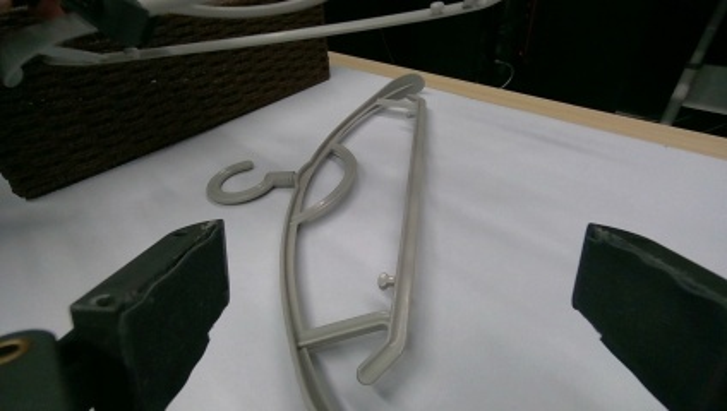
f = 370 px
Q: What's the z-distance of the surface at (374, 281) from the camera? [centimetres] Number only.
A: 23.8
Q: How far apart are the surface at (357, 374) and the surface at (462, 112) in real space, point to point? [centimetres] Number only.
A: 32.6
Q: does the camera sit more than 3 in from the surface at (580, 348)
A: yep
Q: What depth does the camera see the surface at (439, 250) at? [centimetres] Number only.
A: 25.5
